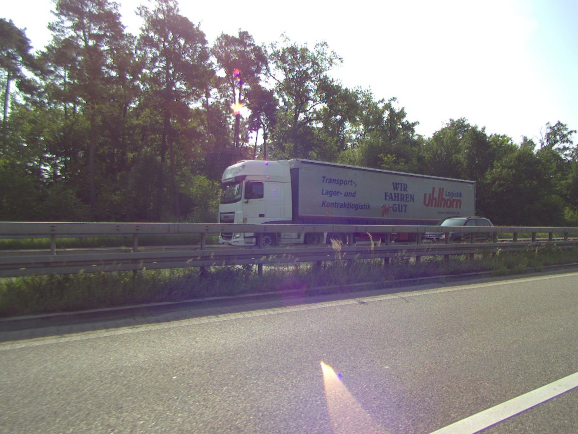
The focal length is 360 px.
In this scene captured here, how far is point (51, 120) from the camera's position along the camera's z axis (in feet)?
145

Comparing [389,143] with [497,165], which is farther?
[389,143]

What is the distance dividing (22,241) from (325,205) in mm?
13940

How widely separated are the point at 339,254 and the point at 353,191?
9872mm

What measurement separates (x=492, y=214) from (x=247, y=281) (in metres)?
58.8

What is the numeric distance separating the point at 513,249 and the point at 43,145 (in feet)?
146

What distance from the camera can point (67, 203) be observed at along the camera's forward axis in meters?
30.9

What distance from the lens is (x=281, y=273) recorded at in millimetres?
7242

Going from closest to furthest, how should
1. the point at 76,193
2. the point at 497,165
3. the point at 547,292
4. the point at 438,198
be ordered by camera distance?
the point at 547,292, the point at 438,198, the point at 76,193, the point at 497,165

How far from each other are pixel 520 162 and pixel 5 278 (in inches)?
2597

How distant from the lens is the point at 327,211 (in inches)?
667

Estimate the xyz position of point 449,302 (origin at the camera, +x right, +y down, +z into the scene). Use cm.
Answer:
(291, 149, 664)

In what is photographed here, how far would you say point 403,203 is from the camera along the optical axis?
20.2 meters

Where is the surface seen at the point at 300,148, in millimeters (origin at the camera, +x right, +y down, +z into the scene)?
(1152, -6809, 37675)

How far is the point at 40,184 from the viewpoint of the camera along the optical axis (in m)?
35.7

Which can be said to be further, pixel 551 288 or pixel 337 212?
pixel 337 212

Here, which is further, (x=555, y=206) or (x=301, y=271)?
(x=555, y=206)

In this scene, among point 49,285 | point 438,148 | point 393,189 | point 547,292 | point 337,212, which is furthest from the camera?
point 438,148

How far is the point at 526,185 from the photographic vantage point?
56142 mm

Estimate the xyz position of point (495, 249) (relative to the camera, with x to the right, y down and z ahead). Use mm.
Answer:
(6239, 940, 11131)

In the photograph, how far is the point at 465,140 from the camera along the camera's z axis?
6592 centimetres

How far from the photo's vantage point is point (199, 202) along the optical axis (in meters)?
39.6

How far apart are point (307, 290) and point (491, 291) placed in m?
3.96
